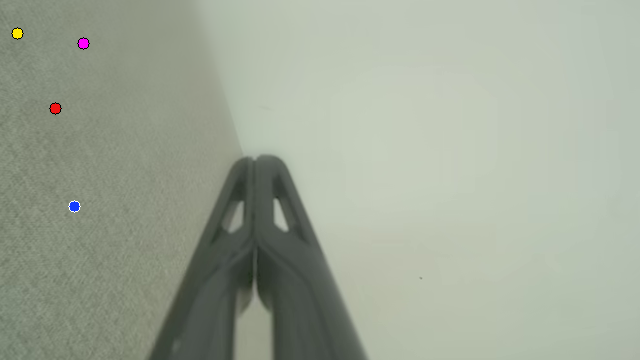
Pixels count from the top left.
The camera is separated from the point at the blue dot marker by 21 cm.
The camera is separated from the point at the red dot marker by 20 cm.
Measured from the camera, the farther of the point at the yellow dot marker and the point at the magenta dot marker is the point at the magenta dot marker.
